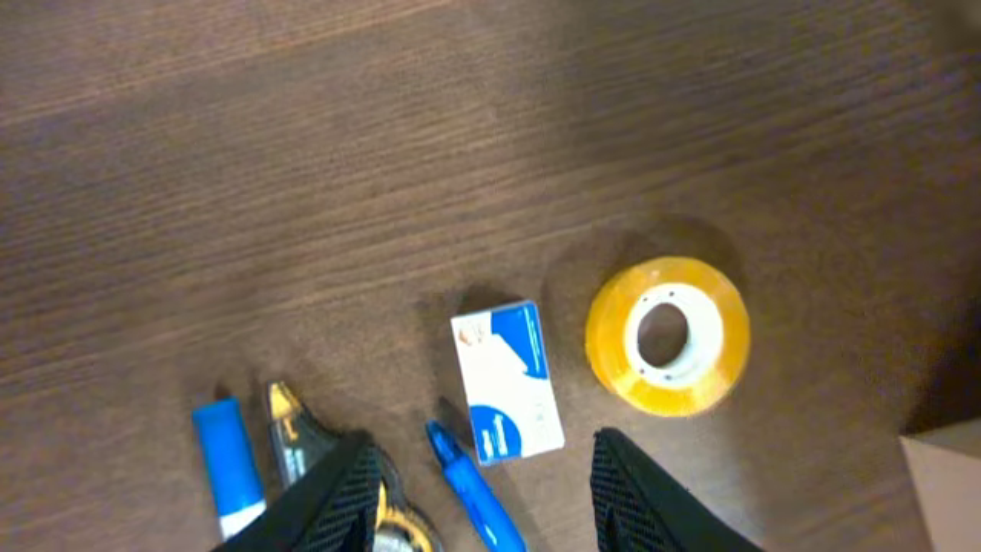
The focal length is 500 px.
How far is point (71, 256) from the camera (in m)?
0.192
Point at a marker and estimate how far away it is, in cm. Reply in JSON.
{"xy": [230, 462], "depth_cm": 17.4}
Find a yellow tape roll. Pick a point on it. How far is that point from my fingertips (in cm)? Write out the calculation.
Where the fingertips would meet: at (486, 453), depth ≈ 9.5 cm
Yellow tape roll: at (672, 390), depth ≈ 17.5 cm
Ahead = object depth − fingertip depth = 17.5 − 9.5 = 8.0 cm
Right of the fingertips ≈ 6.5 cm
Down from the fingertips ≈ 0.6 cm
Distance = √(ahead² + right² + down²) = √(8.0² + 6.5² + 0.6²) = 10.3 cm
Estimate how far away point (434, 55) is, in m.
0.201
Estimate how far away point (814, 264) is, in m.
0.198
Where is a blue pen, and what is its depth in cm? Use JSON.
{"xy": [495, 528], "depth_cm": 17.8}
